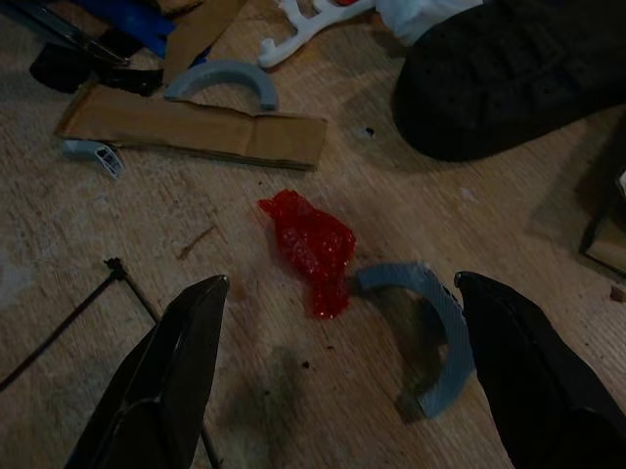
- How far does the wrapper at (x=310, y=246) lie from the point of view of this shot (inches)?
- 7.4 inches
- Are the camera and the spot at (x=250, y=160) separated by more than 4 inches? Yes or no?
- Yes
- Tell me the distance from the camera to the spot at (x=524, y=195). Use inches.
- 7.9 inches
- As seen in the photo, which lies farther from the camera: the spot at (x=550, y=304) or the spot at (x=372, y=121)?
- The spot at (x=372, y=121)
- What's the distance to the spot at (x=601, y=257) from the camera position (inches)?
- 7.0 inches
